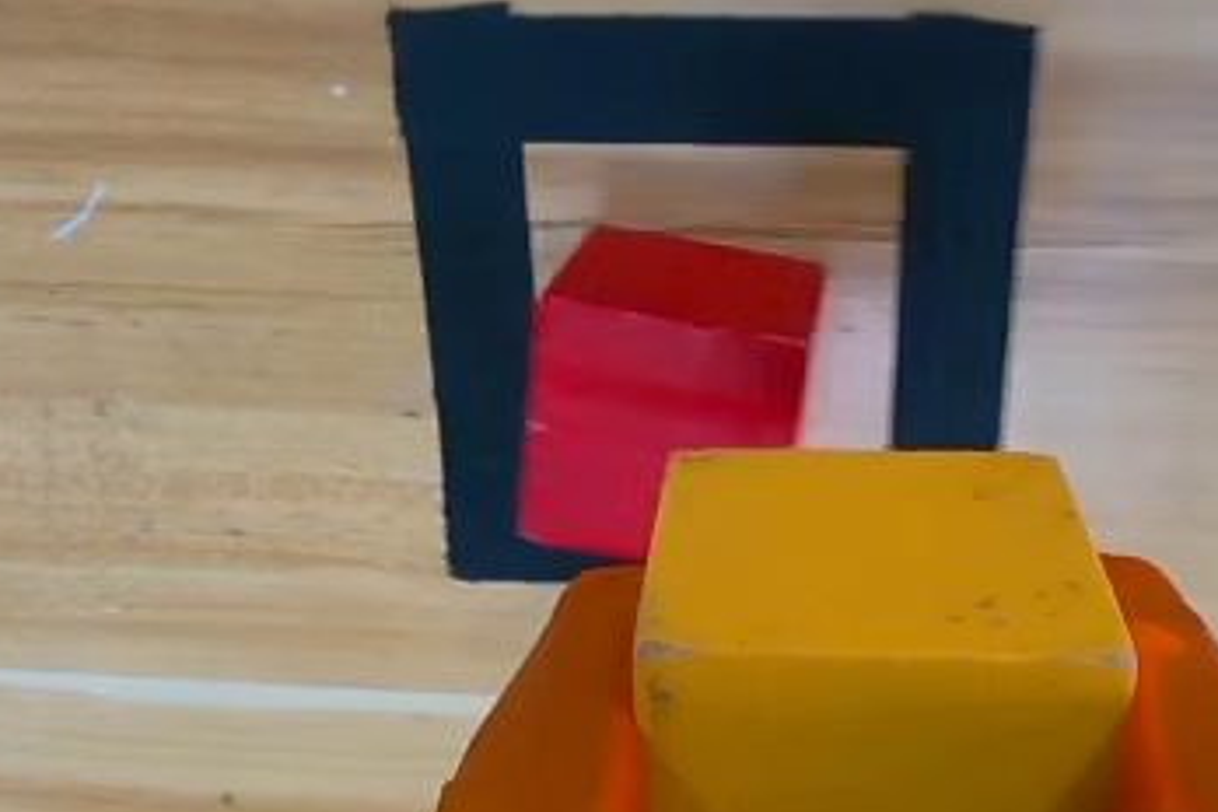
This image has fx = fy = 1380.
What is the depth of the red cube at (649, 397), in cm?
20.0
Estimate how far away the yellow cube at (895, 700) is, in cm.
11.5
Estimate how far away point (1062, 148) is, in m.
0.220
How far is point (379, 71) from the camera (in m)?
0.222
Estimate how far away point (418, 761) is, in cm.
28.5
